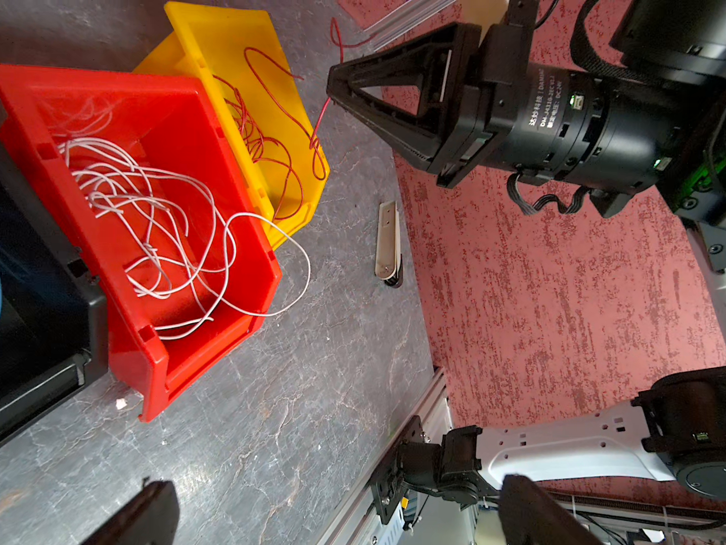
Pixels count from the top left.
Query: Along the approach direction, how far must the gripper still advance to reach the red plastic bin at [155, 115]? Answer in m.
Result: The red plastic bin at [155, 115] is 0.201 meters ahead.
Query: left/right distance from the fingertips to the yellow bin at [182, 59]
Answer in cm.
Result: It comes to 10.8 centimeters left.
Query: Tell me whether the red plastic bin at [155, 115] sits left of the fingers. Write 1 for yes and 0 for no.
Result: 1
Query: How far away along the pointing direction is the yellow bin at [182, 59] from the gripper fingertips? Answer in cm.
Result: 21.9 centimeters from the fingertips.
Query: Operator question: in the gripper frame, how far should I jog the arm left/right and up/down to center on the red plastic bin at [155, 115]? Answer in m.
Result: The alignment correction needed for the red plastic bin at [155, 115] in the tool frame is 0.126 meters left and 0.089 meters up.
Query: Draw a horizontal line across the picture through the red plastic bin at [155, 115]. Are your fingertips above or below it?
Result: In the picture, the fingertips are below the red plastic bin at [155, 115].
